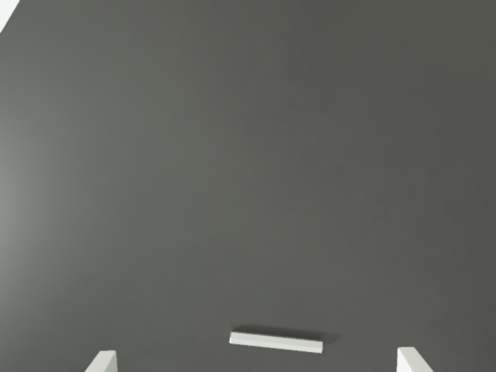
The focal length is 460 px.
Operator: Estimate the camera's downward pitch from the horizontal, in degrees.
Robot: ~64 deg
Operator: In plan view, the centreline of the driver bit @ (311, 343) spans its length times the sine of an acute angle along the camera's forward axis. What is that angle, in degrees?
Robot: ~6 deg
